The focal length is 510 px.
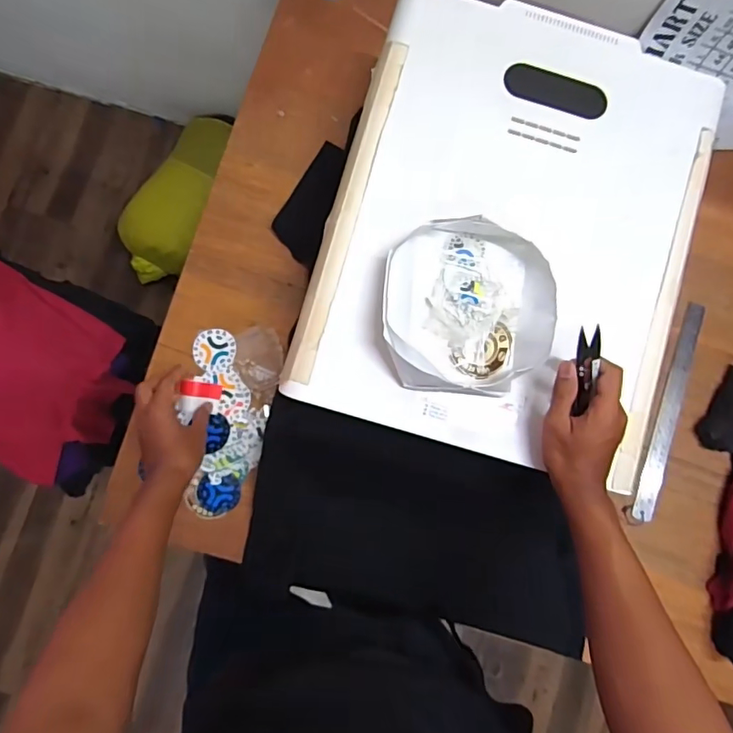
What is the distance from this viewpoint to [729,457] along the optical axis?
73.1cm

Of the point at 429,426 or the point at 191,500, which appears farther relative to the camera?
the point at 191,500

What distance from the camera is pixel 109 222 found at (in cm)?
156.3

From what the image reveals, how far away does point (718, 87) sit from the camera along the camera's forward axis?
59.8cm

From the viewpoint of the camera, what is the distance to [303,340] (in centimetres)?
55.3

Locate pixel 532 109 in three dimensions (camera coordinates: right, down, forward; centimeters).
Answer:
(19.1, -29.4, 58.6)

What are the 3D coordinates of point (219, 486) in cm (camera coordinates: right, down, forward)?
(-19.6, 16.0, 68.0)

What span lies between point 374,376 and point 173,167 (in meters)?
1.06

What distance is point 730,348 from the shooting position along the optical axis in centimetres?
76.4

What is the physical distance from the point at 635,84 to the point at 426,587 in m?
0.67

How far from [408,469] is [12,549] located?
1.29 m

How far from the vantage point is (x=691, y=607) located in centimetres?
72.3

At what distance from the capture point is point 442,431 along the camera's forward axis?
21.74 inches

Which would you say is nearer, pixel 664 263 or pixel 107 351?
pixel 664 263

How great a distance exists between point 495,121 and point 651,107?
18.0cm

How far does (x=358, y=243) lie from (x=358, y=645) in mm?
412

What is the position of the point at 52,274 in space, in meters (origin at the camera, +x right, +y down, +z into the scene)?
(-0.919, -0.267, 1.489)

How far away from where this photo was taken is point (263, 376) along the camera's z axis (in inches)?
27.75

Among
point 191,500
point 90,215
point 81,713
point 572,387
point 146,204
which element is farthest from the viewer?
point 90,215

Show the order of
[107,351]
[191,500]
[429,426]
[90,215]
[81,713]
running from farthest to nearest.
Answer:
[90,215], [107,351], [191,500], [429,426], [81,713]

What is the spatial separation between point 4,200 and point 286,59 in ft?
4.06

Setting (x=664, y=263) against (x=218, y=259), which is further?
(x=218, y=259)

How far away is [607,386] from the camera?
1.621ft
